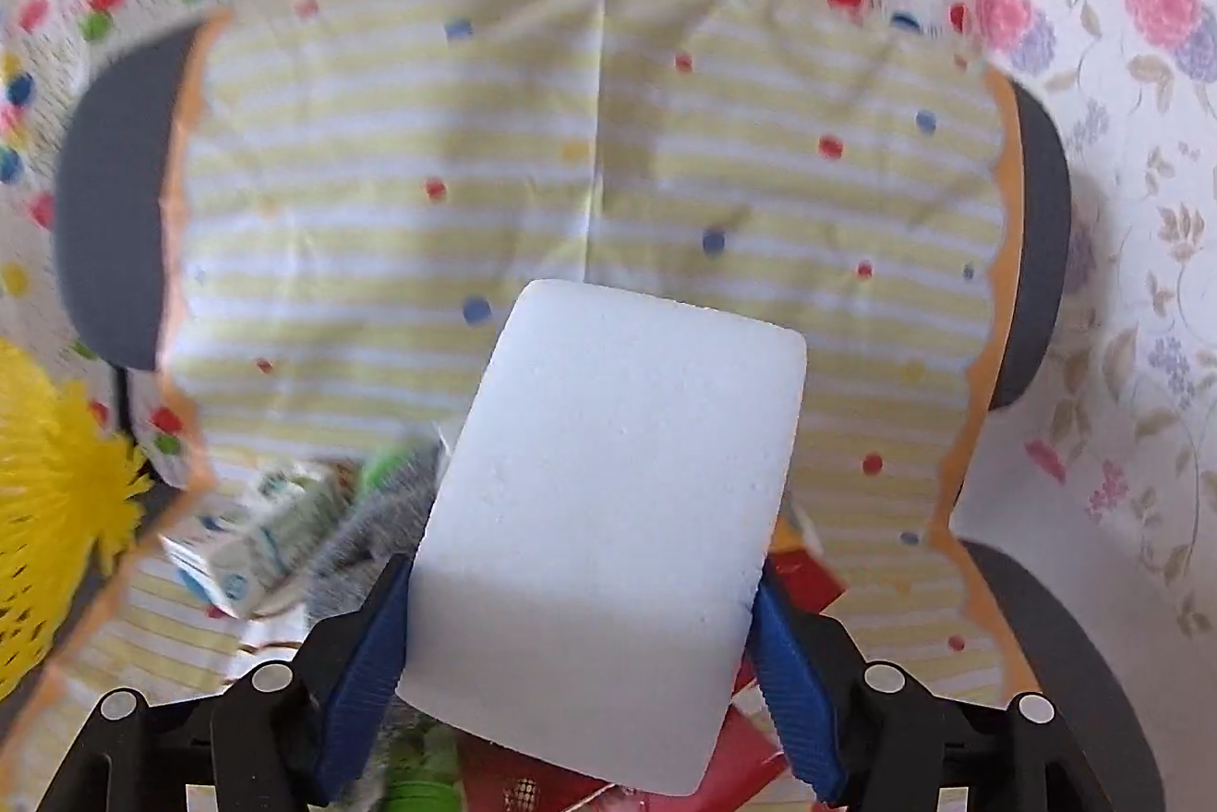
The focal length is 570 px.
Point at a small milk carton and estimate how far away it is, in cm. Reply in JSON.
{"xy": [247, 539], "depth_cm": 26.9}
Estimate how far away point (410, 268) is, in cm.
29.4
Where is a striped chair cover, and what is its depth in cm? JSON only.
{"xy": [663, 161], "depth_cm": 28.6}
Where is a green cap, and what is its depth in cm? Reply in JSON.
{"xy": [423, 789], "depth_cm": 15.9}
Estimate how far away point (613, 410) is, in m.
0.12
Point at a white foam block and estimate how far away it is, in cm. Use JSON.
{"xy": [617, 512], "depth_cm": 10.7}
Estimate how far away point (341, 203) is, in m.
0.28
